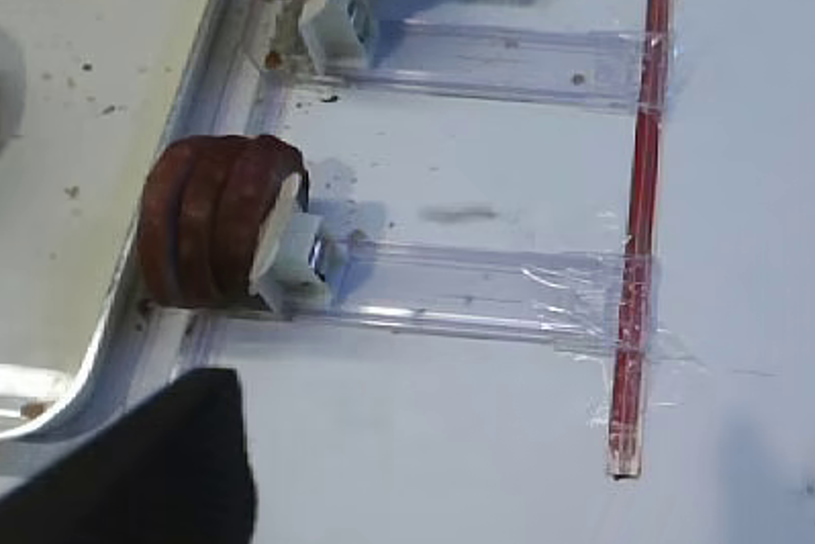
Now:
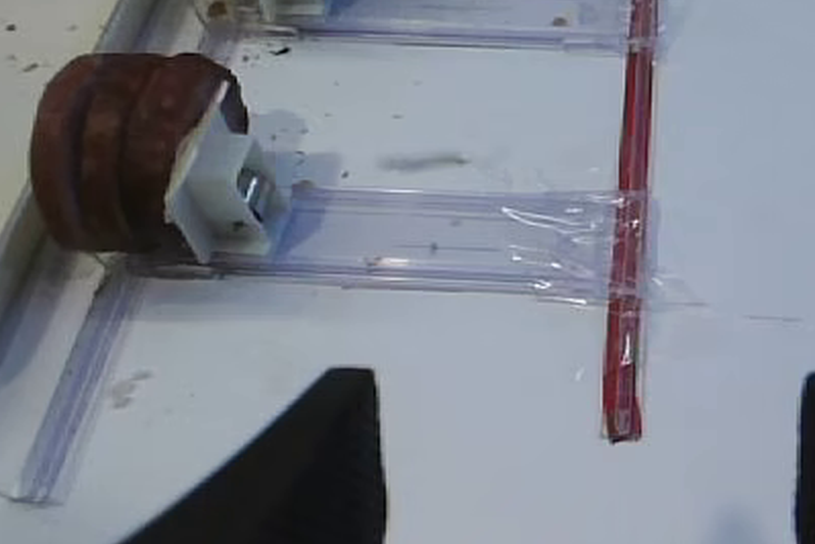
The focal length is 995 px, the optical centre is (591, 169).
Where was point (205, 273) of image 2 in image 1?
[277, 317]
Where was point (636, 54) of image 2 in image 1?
[645, 115]
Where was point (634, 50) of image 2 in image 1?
[643, 111]
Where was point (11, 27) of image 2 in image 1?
[87, 66]
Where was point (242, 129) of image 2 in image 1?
[307, 203]
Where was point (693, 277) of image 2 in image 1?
[687, 333]
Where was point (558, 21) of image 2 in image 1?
[577, 78]
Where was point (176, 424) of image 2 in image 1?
[260, 451]
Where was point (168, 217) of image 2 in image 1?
[252, 291]
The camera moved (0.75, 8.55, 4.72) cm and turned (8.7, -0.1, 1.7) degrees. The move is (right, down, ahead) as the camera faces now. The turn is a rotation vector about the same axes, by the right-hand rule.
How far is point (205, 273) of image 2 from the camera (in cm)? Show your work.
Same point in image 1: (277, 317)
Lens distortion: small
With the camera's turn undone = (277, 317) rotated by (-8.7, 0.1, -1.7) degrees = (275, 486)
Parallax in y = 486 - 273 = 213 px
Pixels from centre = 486 - 169 = 317 px
Depth = (focal length * move down - pixels from centre * move ahead) / parallax = (995 * 8.55 - 317 * 4.72) / 213 = (8507.25 - 1496.24) / 213 = 7011.01 / 213 = 32.9 cm
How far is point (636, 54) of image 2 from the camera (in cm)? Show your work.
Same point in image 1: (645, 115)
Lens distortion: small
With the camera's turn undone = (645, 115) rotated by (-8.7, 0.1, -1.7) degrees = (648, 265)
Parallax in y = 265 - 54 = 211 px
Pixels from centre = 265 - 169 = 96 px
Depth = (focal length * move down - pixels from centre * move ahead) / parallax = (995 * 8.55 - 96 * 4.72) / 211 = (8507.25 - 453.12) / 211 = 8054.13 / 211 = 38.2 cm
